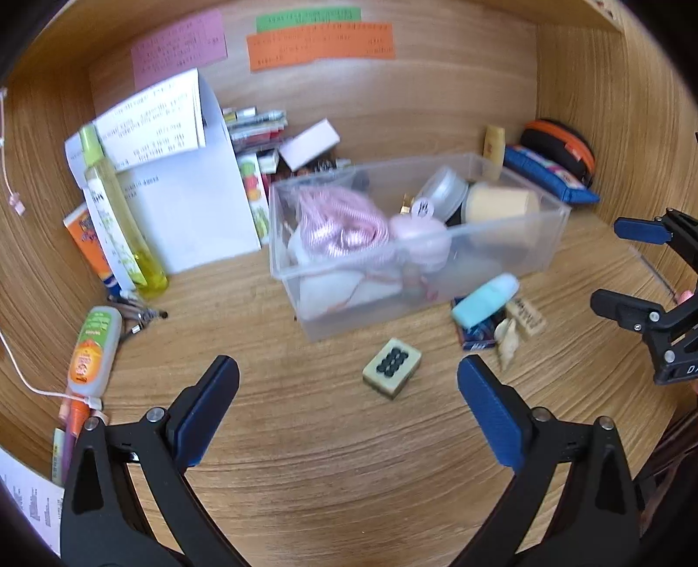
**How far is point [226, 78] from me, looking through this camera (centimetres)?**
25.9 centimetres

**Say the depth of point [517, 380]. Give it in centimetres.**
15.3 centimetres

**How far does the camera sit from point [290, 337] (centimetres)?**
20.5 centimetres

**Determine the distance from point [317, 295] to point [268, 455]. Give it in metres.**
0.108 metres

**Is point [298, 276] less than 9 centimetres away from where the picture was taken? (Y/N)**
N

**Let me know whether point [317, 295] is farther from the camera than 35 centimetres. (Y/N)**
N

